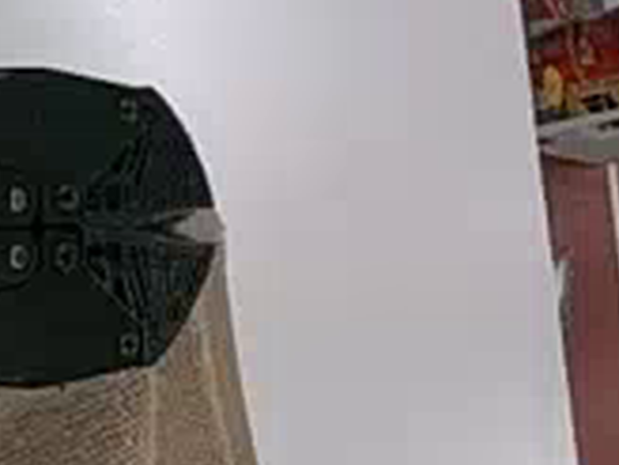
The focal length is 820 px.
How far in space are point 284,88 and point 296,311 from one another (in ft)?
0.29

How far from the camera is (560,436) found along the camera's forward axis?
18.65 inches

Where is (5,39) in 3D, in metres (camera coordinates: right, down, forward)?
(-0.081, -0.053, 0.246)

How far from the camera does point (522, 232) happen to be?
472mm

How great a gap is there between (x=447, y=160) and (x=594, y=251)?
2.47 m

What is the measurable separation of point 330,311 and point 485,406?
12.8 centimetres

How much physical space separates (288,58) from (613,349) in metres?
2.65

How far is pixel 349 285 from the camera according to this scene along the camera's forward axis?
34.4 cm

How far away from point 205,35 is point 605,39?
4.196 feet

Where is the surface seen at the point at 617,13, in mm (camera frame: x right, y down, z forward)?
(556, -401, 1408)

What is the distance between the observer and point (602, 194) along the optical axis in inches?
111.16

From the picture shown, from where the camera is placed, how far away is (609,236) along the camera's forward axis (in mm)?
2837

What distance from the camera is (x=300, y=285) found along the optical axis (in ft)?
1.05

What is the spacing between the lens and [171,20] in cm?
29.2

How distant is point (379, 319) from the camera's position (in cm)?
35.5

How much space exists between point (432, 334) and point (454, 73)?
14.4 cm

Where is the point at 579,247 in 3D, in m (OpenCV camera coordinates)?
(0.896, 0.051, 2.613)

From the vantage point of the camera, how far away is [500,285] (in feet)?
1.45
